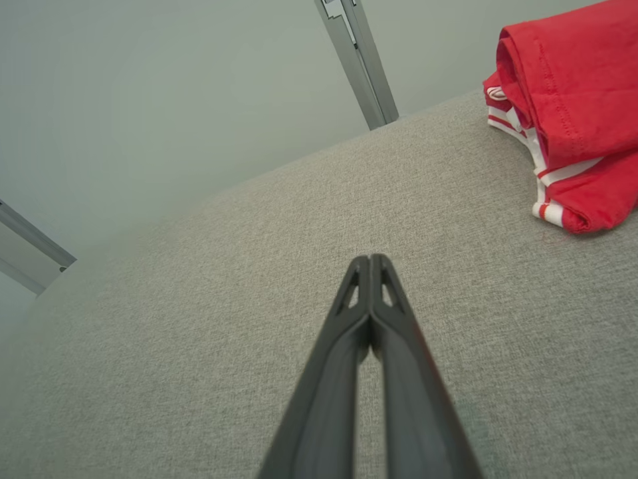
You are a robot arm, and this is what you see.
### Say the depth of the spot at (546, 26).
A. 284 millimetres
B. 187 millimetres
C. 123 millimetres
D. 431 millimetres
B.

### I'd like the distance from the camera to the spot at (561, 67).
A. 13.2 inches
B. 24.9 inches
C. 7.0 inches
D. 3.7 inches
C.

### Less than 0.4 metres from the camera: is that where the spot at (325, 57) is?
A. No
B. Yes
A.

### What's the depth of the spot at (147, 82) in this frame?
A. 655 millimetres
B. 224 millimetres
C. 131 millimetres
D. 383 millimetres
A.

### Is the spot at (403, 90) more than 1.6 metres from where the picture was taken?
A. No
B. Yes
A.

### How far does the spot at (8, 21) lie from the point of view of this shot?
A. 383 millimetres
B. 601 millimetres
B.

